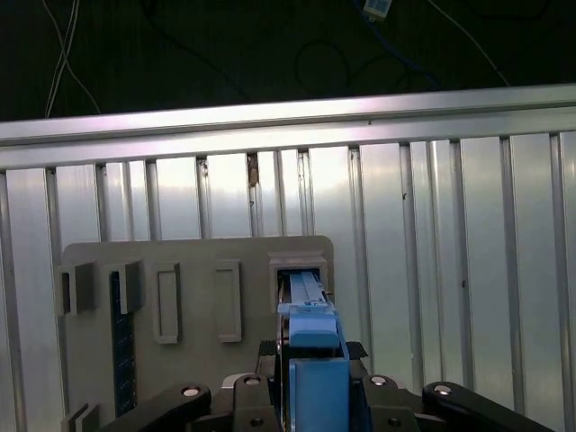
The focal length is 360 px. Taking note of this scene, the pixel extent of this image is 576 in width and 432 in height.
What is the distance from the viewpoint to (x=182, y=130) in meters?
0.280

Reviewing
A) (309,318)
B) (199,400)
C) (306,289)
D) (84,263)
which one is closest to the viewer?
(199,400)

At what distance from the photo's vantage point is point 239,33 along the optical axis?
3.615ft

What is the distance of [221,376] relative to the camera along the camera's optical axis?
10.72 inches

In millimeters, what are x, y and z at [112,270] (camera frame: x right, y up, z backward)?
(-123, -36, -251)

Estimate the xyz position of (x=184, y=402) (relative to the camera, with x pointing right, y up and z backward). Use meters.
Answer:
(-0.028, -0.051, -0.098)

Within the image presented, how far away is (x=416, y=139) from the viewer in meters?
0.281

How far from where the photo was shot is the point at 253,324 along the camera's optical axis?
0.271 metres

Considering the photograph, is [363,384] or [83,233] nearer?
[363,384]

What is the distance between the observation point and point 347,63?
1.103 meters

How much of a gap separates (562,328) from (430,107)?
8.07 inches

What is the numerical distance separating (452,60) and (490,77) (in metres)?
0.131

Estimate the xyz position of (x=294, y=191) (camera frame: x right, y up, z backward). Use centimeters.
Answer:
(0.7, 2.2, -28.1)

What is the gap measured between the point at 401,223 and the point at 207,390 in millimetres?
215

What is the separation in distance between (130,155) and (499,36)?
4.122 feet

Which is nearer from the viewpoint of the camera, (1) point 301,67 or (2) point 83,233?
(2) point 83,233

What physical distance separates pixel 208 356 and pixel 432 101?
0.262m

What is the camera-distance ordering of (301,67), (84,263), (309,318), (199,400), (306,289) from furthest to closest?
(301,67) > (84,263) > (306,289) > (309,318) > (199,400)

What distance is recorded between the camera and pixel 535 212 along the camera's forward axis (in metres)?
0.280

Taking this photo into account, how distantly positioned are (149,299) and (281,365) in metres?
0.176

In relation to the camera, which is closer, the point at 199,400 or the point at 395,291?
the point at 199,400

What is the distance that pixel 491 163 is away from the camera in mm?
279

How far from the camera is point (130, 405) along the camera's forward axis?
26.5 centimetres
